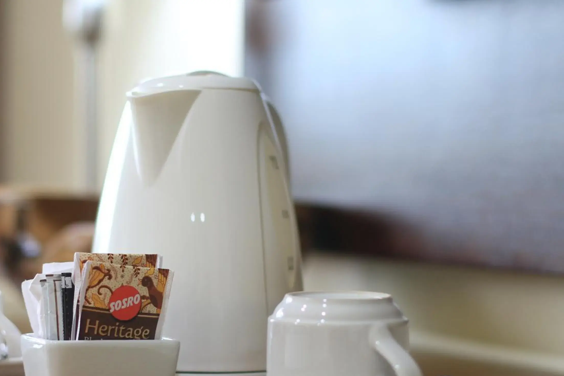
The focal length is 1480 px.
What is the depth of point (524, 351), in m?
1.306
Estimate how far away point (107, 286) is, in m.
0.909
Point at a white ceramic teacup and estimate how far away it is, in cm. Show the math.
Pixel: (340, 345)
Edges: (267, 337), (410, 356)
Size in the image = sqrt((410 - 267)^2 + (356 - 337)^2) = 144 px
Physical size ≈ 8.4 cm
Distance from the camera = focal length * physical size / size in the image = 1480 * 8.4 / 144 = 86.3 cm
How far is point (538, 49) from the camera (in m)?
1.248
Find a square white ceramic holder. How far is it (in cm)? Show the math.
Pixel: (99, 374)
Edges: (25, 372), (175, 374)
Size in the image = sqrt((175 - 25)^2 + (374 - 372)^2) = 150 px
Physical size ≈ 9.3 cm
Distance from the camera = focal length * physical size / size in the image = 1480 * 9.3 / 150 = 91.8 cm
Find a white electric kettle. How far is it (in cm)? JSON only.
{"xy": [206, 217], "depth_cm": 102.1}
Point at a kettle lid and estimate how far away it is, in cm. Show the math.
Pixel: (192, 83)
Edges: (128, 92), (252, 80)
Size in the image = sqrt((252 - 128)^2 + (92 - 80)^2) = 125 px
Physical size ≈ 8.9 cm
Distance from the camera = focal length * physical size / size in the image = 1480 * 8.9 / 125 = 105.4 cm
